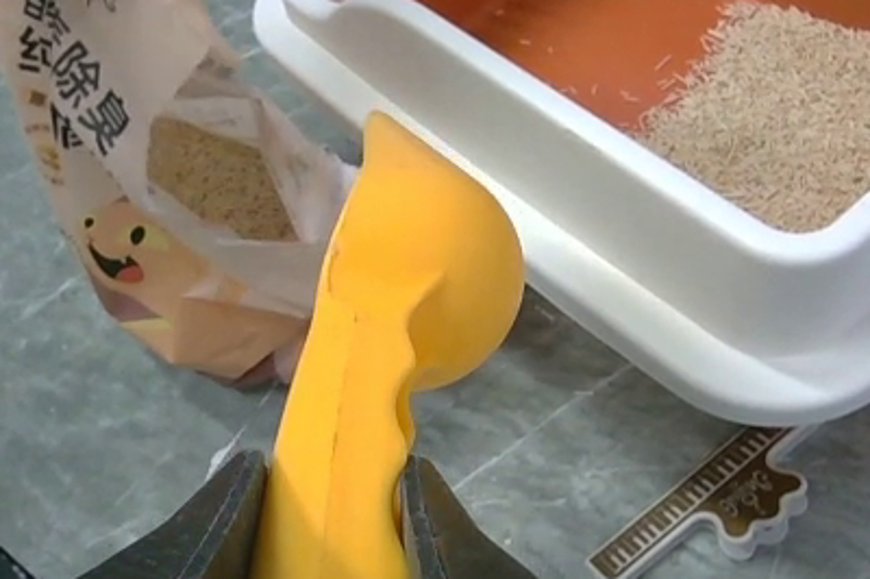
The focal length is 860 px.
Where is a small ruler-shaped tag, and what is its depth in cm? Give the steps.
Position in the image: (697, 503)
Edge pixels: (686, 480), (749, 555)
Size in the image = √((749 − 686)² + (555 − 480)²) = 98 px
Real size ≈ 4.3 cm
Depth = focal length × real size ÷ size in the image = 860 × 4.3 ÷ 98 = 37.7 cm
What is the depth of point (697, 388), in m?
0.316
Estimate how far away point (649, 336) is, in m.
0.328
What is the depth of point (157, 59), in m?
0.345
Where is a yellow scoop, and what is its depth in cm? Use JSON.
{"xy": [412, 284], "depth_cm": 18.2}
